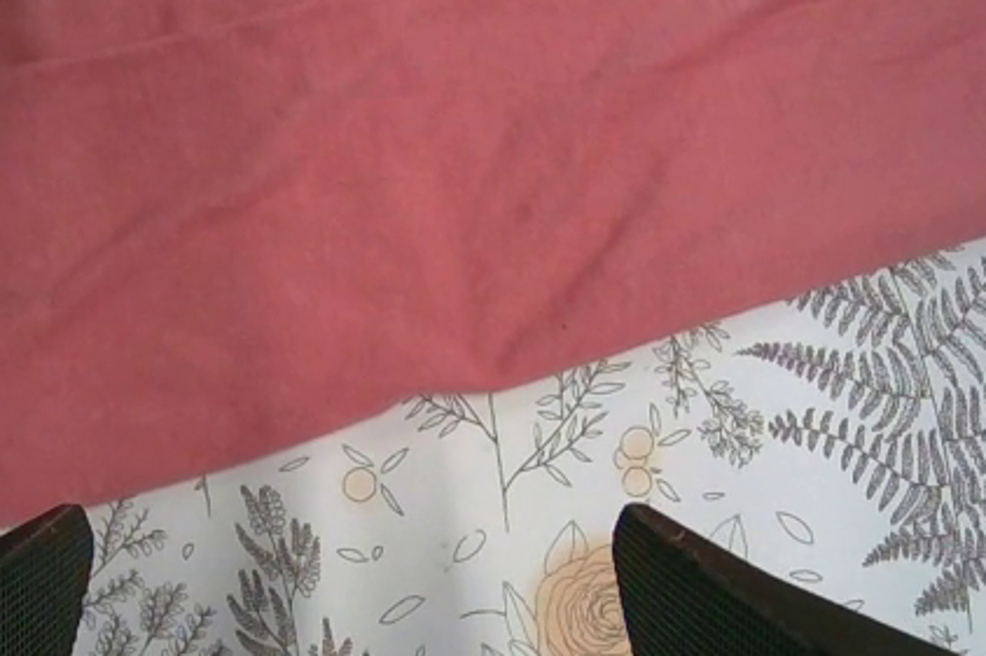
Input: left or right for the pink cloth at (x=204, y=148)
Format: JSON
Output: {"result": "left"}
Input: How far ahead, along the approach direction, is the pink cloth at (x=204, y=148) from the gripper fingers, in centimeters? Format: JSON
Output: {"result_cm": 13.7}
